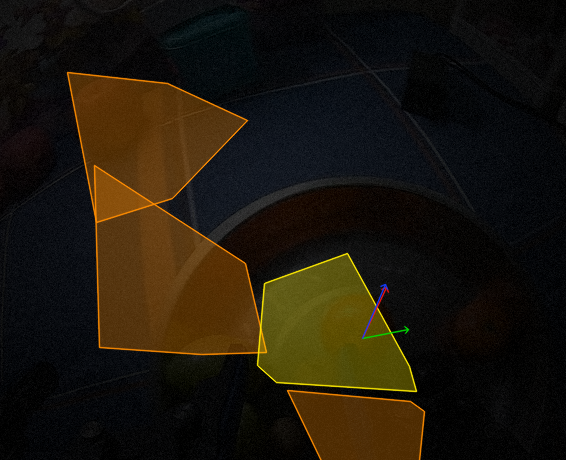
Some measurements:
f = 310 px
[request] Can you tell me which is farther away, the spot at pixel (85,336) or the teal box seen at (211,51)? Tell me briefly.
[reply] the teal box seen at (211,51)
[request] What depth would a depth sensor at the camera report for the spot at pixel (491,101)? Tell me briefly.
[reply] I'd say 26.5cm.
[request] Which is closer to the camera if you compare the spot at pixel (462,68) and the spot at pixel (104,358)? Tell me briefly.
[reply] Looks like the spot at pixel (104,358).
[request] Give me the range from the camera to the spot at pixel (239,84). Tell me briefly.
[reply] Around 28.8cm.
